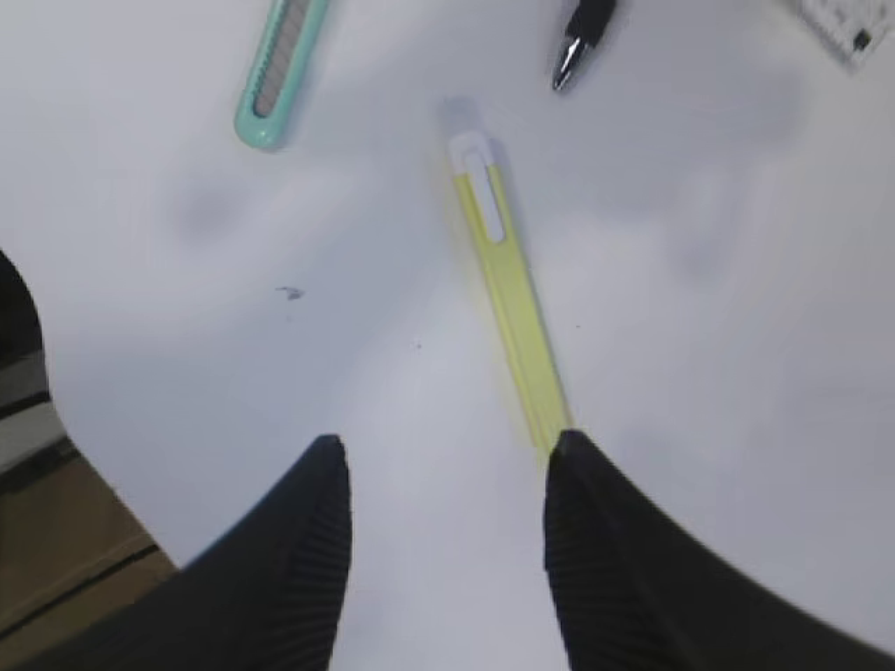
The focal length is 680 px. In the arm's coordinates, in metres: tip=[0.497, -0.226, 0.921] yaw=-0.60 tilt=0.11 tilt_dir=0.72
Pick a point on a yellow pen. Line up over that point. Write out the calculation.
Yellow pen: pixel (477, 181)
Where the gripper would land: (426, 266)
Offset right in the picture ≈ 0.017 m
Offset up in the picture ≈ 0.031 m
Picture right, in the arm's axes = (cos(yaw), sin(yaw)) = (cos(-0.60), sin(-0.60)) = (0.825, -0.565)
Picture up, in the arm's axes = (-sin(yaw), cos(yaw)) = (0.565, 0.825)
Move = offset right * picture right + offset up * picture up = 0.017 * (0.825, -0.565) + 0.031 * (0.565, 0.825) = (0.032, 0.016) m
New position = tip + move = (0.497, -0.226) + (0.032, 0.016) = (0.529, -0.210) m
Length of the move = sqrt(0.032^2 + 0.016^2) = 0.036 m
Lined up already (within 0.02 m)? 0.036 >= 0.02, so no
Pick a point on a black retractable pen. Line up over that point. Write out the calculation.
Black retractable pen: pixel (576, 31)
Where the gripper would land: (426, 266)
Offset right in the picture ≈ 0.048 m
Offset up in the picture ≈ 0.077 m
Picture right, in the arm's axes = (cos(yaw), sin(yaw)) = (cos(-0.60), sin(-0.60)) = (0.825, -0.565)
Picture up, in the arm's axes = (-sin(yaw), cos(yaw)) = (0.565, 0.825)
Move = offset right * picture right + offset up * picture up = 0.048 * (0.825, -0.565) + 0.077 * (0.565, 0.825) = (0.083, 0.036) m
New position = tip + move = (0.497, -0.226) + (0.083, 0.036) = (0.580, -0.190) m
Length of the move = sqrt(0.083^2 + 0.036^2) = 0.090 m
Lined up already (within 0.02 m)? 0.090 >= 0.02, so no
